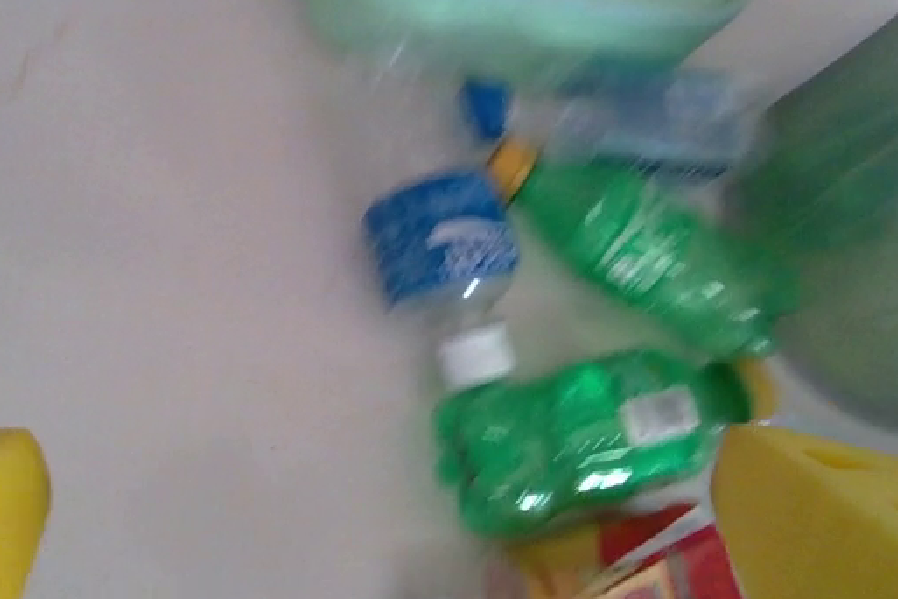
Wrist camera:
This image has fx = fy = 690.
Input: A stop to keep the green bottle @ (589,435) from being dragged toward the gripper should go on which side of the green bottle @ (589,435), left or right, in the camera's view? Format: JSON
Output: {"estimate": "left"}
Input: With y measured downward from the top of the image, whose center has the higher y number, the green bottle @ (589,435) or the blue cap @ (484,98)? Format: JSON
Output: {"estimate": "the green bottle"}
Input: Treating the image as a 2D array with row 0 at the bottom, is the blue cap @ (484,98) in a higher-numbered row than the green bottle @ (589,435)? Format: JSON
Output: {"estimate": "yes"}
